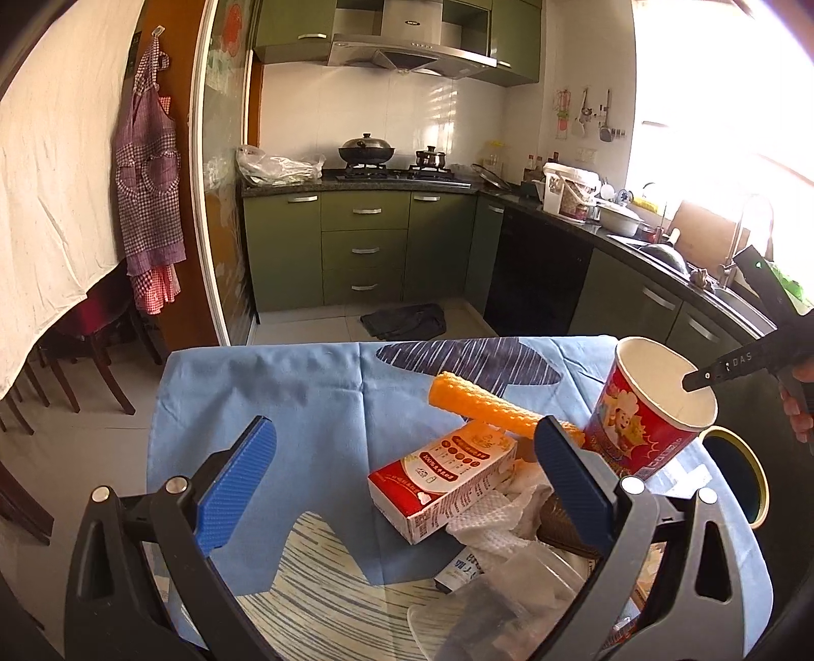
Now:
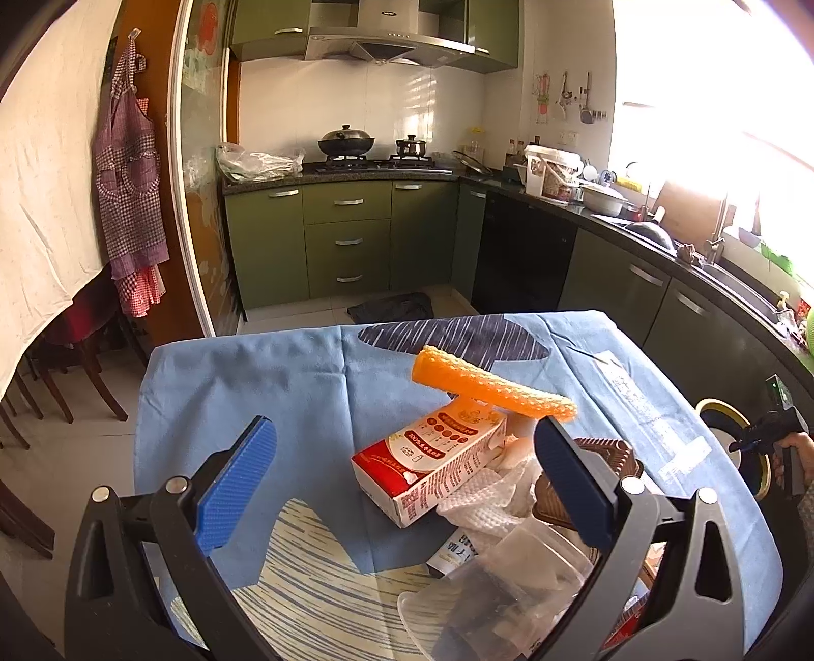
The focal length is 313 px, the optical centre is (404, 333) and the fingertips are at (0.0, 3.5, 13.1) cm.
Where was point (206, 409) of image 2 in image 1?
[223, 417]
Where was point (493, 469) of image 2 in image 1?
[502, 491]
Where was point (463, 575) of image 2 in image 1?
[468, 591]
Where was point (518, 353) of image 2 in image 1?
[531, 377]
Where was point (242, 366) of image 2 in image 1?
[260, 377]
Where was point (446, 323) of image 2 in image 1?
[463, 344]
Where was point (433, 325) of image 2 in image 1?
[449, 346]
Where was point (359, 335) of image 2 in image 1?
[377, 353]
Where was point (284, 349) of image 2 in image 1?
[302, 362]
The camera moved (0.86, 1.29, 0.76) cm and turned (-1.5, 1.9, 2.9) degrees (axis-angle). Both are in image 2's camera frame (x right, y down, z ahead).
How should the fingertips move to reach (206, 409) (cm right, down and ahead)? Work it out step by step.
Match in image 1: (223, 417)
Lens distortion: too large to triangulate
Estimated depth ≈ 26.6 cm
Right of the camera ≈ -20.1 cm
Down from the camera ≈ 7.8 cm
From the fingertips = (right, down, depth) - fingertips = (-20.1, 7.8, 26.6) - (0.0, 3.5, 13.1) = (-20.1, 4.3, 13.5) cm
Between the fingers? no
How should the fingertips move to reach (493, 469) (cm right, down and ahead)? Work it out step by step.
Match in image 1: (502, 491)
Lens distortion: too large to triangulate
Estimated depth ≈ 22.3 cm
Right of the camera ≈ 7.1 cm
Down from the camera ≈ 10.7 cm
From the fingertips = (right, down, depth) - fingertips = (7.1, 10.7, 22.3) - (0.0, 3.5, 13.1) = (7.1, 7.2, 9.2) cm
Between the fingers? no
